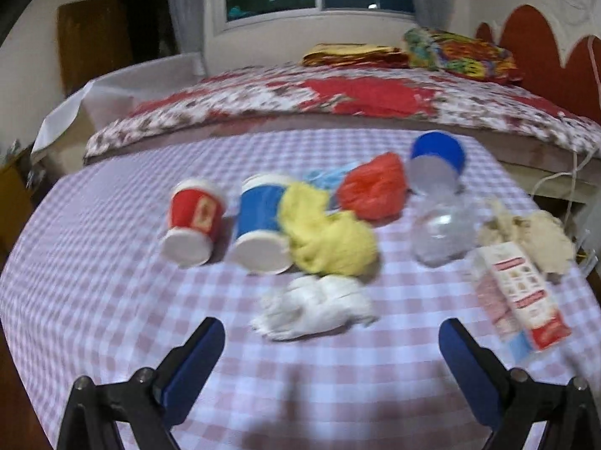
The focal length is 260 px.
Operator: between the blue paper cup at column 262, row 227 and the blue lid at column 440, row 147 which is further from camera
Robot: blue lid
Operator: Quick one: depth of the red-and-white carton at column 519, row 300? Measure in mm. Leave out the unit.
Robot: 159
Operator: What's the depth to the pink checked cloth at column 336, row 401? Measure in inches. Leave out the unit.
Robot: 6.0
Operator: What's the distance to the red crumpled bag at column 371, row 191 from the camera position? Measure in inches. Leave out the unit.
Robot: 10.3
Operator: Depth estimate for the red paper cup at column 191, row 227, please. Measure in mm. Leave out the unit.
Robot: 227
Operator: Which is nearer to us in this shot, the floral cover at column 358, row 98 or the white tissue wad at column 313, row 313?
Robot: white tissue wad
